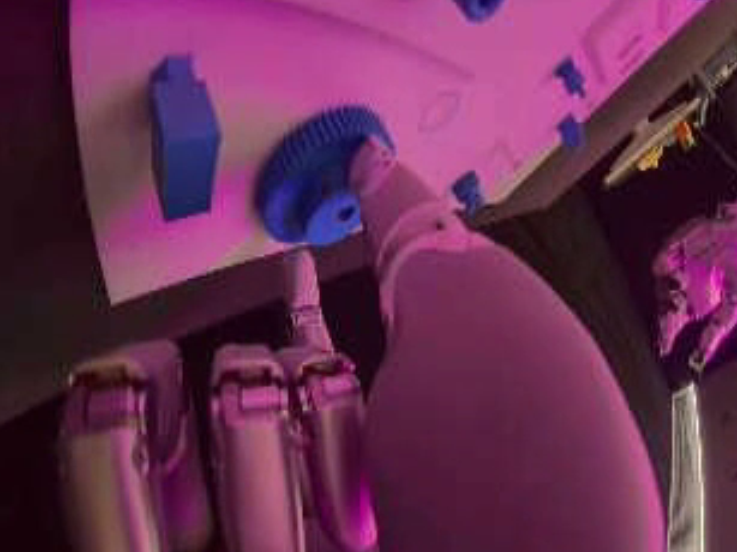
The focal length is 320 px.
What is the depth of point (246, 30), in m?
0.067
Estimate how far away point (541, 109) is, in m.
0.212
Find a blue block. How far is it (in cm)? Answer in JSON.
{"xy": [183, 123], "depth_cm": 5.7}
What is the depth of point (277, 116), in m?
0.098
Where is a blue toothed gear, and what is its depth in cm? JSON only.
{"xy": [303, 193], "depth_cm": 12.1}
